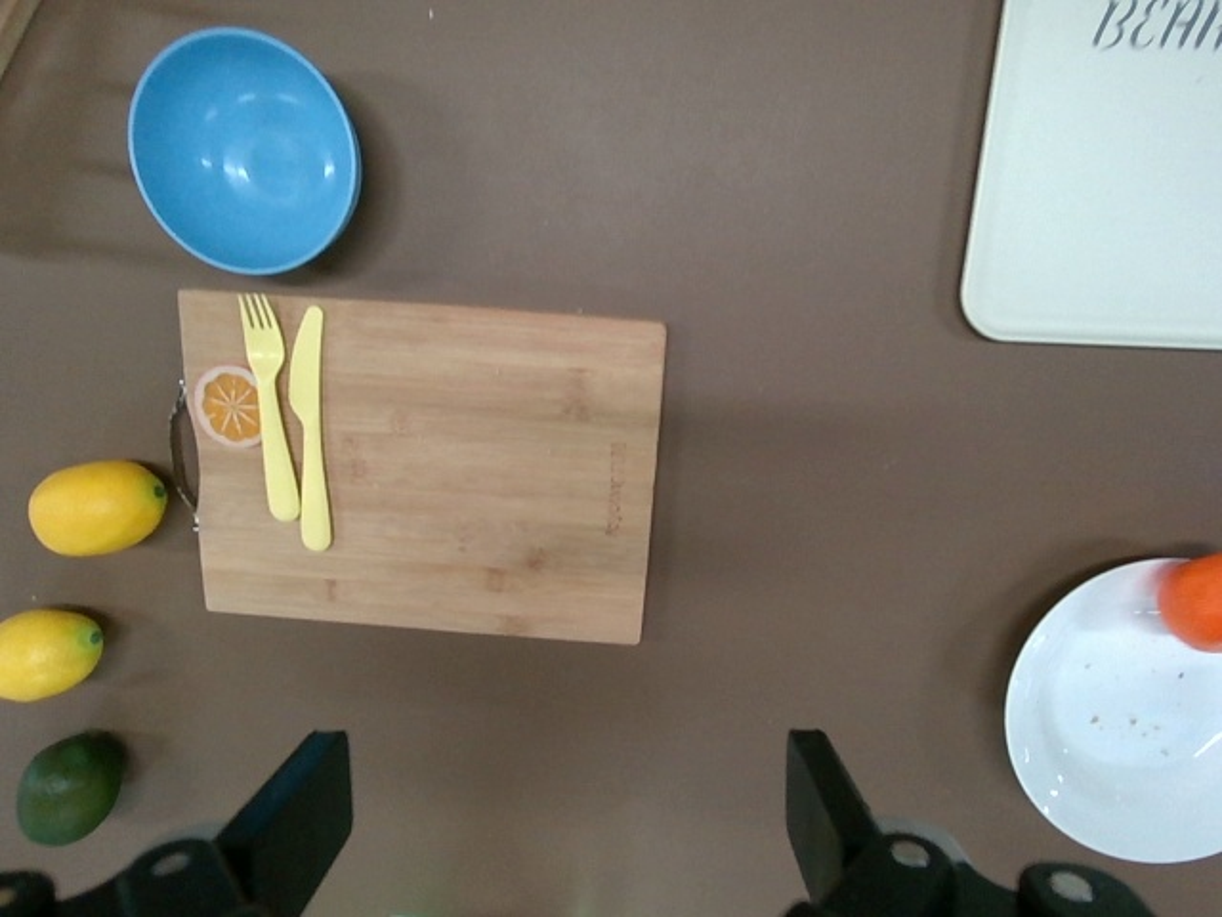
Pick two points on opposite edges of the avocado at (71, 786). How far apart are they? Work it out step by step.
Actual size ≈ 7.9 cm
Edges: (71, 736), (71, 843)
Size in the image = 843 - 736 = 107 px
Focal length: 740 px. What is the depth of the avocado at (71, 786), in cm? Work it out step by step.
Distance = focal length * actual size / size in the image = 740 * 7.9 / 107 = 54.6 cm
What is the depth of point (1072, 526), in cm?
53.6
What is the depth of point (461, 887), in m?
0.631
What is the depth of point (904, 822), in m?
0.603
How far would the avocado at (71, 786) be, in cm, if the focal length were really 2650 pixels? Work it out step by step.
Distance = focal length * actual size / size in the image = 2650 * 7.9 / 107 = 195.7 cm
